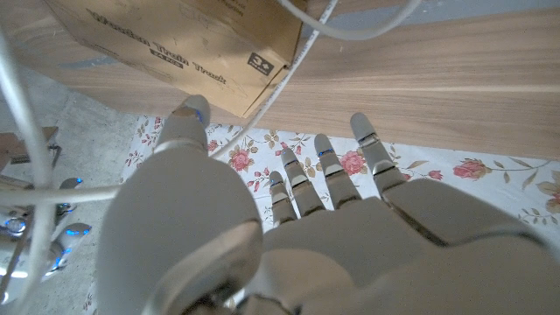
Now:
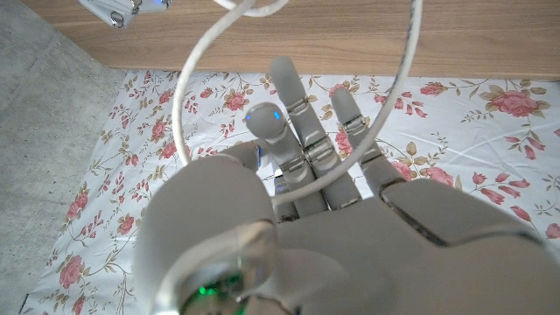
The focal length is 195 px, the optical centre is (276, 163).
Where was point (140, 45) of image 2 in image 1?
[144, 102]
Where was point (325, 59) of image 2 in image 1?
[334, 128]
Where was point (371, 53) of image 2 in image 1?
[388, 129]
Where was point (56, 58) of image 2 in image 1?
[74, 115]
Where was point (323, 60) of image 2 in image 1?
[331, 128]
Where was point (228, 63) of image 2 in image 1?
[231, 120]
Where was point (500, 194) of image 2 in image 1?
out of view
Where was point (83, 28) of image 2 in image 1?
[92, 90]
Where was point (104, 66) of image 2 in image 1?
[119, 112]
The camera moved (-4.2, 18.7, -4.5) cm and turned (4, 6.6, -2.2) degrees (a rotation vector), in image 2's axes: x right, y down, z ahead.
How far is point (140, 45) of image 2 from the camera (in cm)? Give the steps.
Same point in image 1: (144, 102)
Lens distortion: small, but non-square pixels can throw off triangulation
Depth by eye ≈ 59.3 cm
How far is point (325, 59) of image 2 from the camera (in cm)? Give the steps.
Same point in image 1: (334, 128)
Lens distortion: small, but non-square pixels can throw off triangulation
Depth by eye ≈ 45.2 cm
